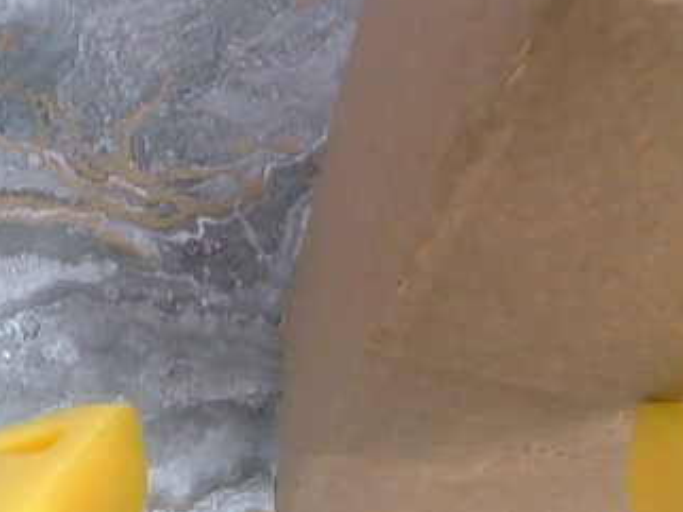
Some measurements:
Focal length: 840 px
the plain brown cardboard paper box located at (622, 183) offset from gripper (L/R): right by 1.8 cm
